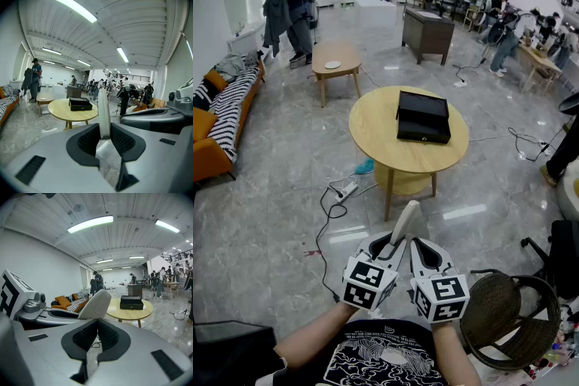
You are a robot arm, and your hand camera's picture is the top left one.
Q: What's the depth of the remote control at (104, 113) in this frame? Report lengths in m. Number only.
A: 0.11
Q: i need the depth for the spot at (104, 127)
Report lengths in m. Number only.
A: 0.10
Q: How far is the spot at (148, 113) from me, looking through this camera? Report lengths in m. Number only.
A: 0.09
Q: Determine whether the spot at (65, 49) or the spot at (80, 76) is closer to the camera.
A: spot at (65, 49)
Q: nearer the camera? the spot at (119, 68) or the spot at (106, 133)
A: spot at (106, 133)
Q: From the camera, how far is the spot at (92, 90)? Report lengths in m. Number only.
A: 3.55
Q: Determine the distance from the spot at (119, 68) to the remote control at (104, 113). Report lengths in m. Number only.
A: 4.71
